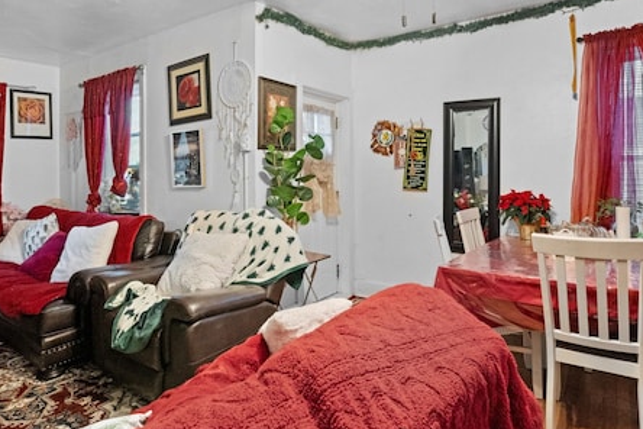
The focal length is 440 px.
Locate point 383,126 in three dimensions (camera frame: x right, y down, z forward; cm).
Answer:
(57, -85, 428)

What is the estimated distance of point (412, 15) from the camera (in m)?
3.67

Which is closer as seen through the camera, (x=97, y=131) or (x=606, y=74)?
(x=606, y=74)

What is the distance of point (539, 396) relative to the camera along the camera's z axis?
250cm

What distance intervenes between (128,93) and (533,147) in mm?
3577

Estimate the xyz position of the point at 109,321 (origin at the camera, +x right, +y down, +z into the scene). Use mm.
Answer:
(-1232, 615, 2486)

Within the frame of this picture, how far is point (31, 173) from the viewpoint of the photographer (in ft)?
15.2

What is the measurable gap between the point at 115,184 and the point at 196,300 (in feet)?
8.37

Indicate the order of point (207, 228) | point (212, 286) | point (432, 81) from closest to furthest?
point (212, 286)
point (207, 228)
point (432, 81)

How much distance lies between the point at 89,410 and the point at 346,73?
3.52 meters

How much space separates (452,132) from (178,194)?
8.05 feet

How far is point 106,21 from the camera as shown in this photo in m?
3.50

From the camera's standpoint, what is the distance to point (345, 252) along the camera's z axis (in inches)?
176

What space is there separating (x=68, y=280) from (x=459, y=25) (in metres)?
3.67

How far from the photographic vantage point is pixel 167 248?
3.39 m

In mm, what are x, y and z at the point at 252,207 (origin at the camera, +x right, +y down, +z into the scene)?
(-533, -53, 3340)

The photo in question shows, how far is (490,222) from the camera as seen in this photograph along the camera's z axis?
386 centimetres

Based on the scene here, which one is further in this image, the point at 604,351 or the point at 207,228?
the point at 207,228

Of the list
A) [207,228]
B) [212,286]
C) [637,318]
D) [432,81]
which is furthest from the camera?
[432,81]

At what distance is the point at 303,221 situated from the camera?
3.40m

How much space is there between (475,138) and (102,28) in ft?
11.1

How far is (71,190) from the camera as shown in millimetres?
4754

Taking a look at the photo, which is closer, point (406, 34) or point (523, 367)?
point (523, 367)
